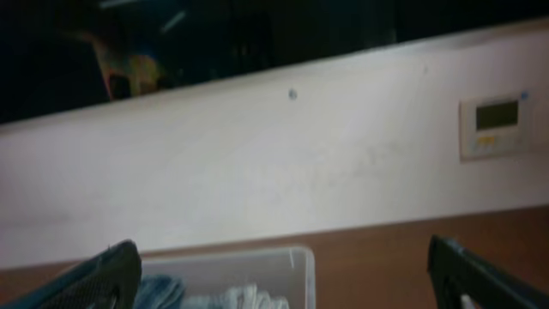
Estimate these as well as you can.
Question: am i right that the spot at x=105, y=104 is further from camera than the spot at x=216, y=284
1. No 2. Yes
Answer: 2

Question: If I'm looking through this camera, how far away is the small white box at x=492, y=126?
1. 0.56 m 2. 0.36 m 3. 0.87 m
Answer: 1

Question: What distance separates the pale wall at x=256, y=172 from the camera?
1. 2.25 m 2. 1.21 m 3. 0.65 m
Answer: 3

Question: If I drew a straight line from the small white box at x=492, y=126 to the pale wall at x=256, y=172, how long would it be?
1. 0.34 m 2. 0.50 m
Answer: 2

Question: Please tell me whether the spot at x=188, y=217 or the spot at x=498, y=63 is farther from the camera.
1. the spot at x=498, y=63 2. the spot at x=188, y=217
Answer: 2

Question: How far does the spot at x=460, y=130 lie from the point of view of this shot?
1. 0.57 m 2. 0.31 m 3. 0.17 m
Answer: 1

Question: Depth reading at the spot at x=325, y=199?
1. 0.66 m 2. 0.31 m 3. 0.15 m
Answer: 1

Question: Estimate the real-world distance between the spot at x=458, y=165 and the spot at x=105, y=104.
1. 1.32 m 2. 0.81 m
Answer: 2

